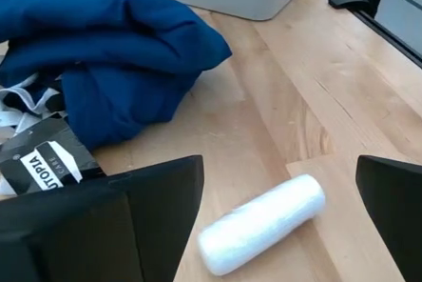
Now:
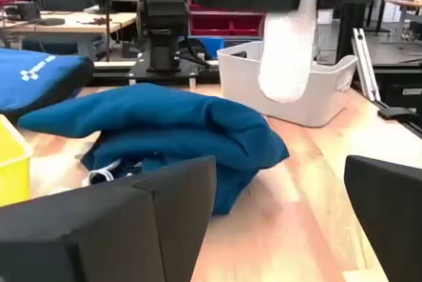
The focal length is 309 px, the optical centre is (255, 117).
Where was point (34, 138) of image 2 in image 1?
out of view
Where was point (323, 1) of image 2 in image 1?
moved
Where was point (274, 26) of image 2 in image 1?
out of view
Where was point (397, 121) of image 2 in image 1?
[348, 10]
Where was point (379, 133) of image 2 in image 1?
[329, 25]
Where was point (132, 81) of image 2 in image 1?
out of view
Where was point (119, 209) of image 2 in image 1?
on the gripper
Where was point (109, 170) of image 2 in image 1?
[24, 86]
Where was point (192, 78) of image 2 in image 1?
out of view
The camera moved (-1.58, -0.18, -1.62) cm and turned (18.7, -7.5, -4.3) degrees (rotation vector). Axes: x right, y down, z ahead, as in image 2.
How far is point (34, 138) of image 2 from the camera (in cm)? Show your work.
Match in image 1: out of view, so can't triangulate
Depth ≈ 37.5 cm
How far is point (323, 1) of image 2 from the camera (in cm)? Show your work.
Match in image 1: it moved, so can't triangulate
Depth ≈ 12.3 cm
